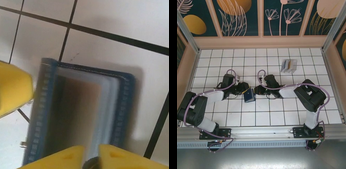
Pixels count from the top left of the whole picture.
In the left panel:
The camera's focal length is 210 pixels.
If you measured straight from the surface at 10,91 to the card holder at 77,109 with a ruler, what would you get? [inches]
About 1.8 in.
Tell me the distance from the viewpoint to the card holder at 77,109. [inches]
About 5.6 in.
Say the depth of the surface at 142,16. [inches]
About 4.6 in.
